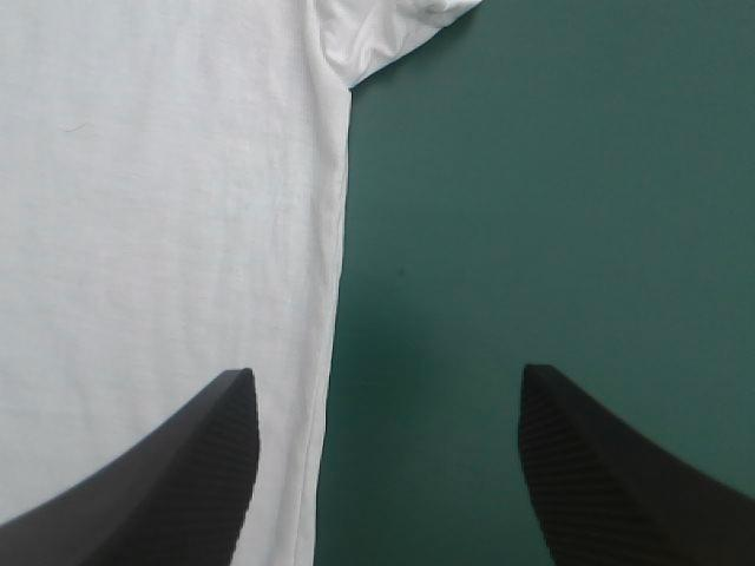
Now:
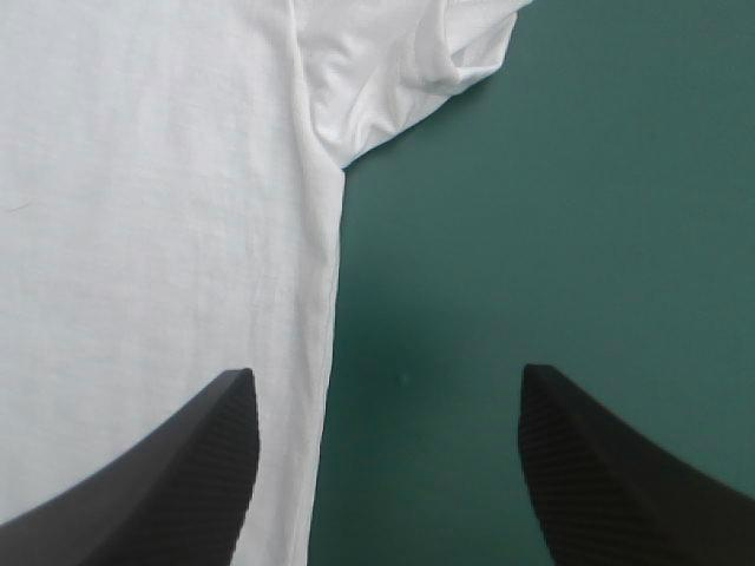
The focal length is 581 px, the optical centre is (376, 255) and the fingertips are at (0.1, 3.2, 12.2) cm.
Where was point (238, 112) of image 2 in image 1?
[259, 45]
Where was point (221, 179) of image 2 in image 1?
[244, 102]
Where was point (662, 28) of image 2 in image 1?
out of view
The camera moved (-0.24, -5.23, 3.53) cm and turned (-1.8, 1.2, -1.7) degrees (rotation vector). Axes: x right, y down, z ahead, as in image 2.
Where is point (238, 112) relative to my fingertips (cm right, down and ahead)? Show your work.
Same point in image 1: (259, 45)
Lens distortion: small
With the camera's turn undone = (259, 45) rotated by (1.8, -1.2, 1.7) degrees = (251, 20)
Parallax in y = 20 - 112 = -92 px
Pixels from centre = 20 - 255 = -235 px
Depth = (focal length * move down - pixels from centre * move ahead) / parallax = (581 * (-5.23) - (-235) * 3.53) / (-92) = (-3038.63 - (-829.55)) / (-92) = -2209.08 / (-92) = 24.0 cm
Right of the camera = (x - centre x) * depth / focal length = (238 - 376) * 24.0 / 581 = -5.7 cm
Down from the camera = (y - centre y) * depth / focal length = (112 - 255) * 24.0 / 581 = -5.9 cm
From the fingertips = (right, down, depth) - fingertips = (-5.7, -5.9, 24.0) - (0.1, 3.2, 12.2) = (-5.8, -9.1, 11.8) cm
Is that point where the fingertips would close? no
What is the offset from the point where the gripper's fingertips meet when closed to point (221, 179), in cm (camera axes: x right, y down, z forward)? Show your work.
Same point in image 1: (244, 102)
Lens distortion: small
With the camera's turn undone = (244, 102) rotated by (1.8, -1.2, 1.7) degrees = (235, 77)
Parallax in y = 77 - 179 = -102 px
Pixels from centre = 77 - 255 = -178 px
Depth = (focal length * move down - pixels from centre * move ahead) / parallax = (581 * (-5.23) - (-178) * 3.53) / (-102) = (-3038.63 - (-628.34)) / (-102) = -2410.29 / (-102) = 23.6 cm
Right of the camera = (x - centre x) * depth / focal length = (221 - 376) * 23.6 / 581 = -6.3 cm
Down from the camera = (y - centre y) * depth / focal length = (179 - 255) * 23.6 / 581 = -3.1 cm
From the fingertips = (right, down, depth) - fingertips = (-6.3, -3.1, 23.6) - (0.1, 3.2, 12.2) = (-6.4, -6.3, 11.4) cm
Is that point where the fingertips would close? no
